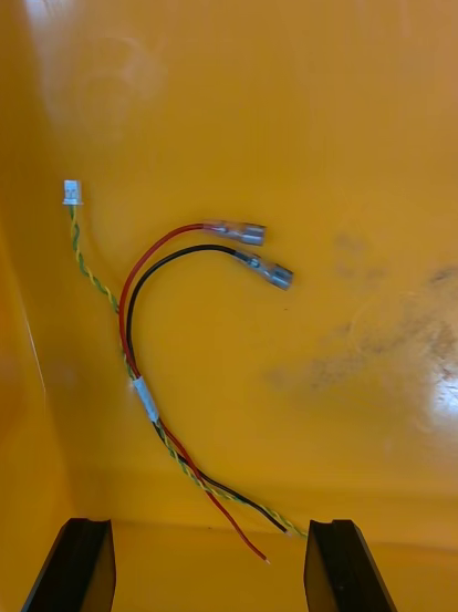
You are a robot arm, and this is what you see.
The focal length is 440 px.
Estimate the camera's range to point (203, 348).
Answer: 17.9cm
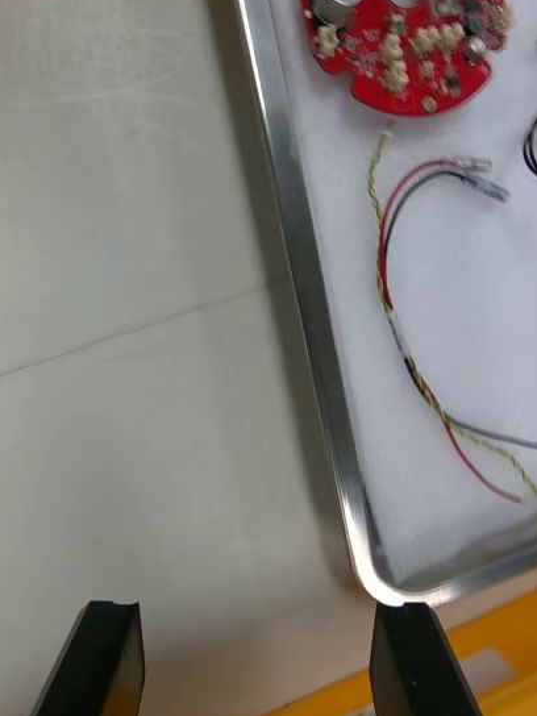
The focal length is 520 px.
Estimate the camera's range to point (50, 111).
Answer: 20.2cm
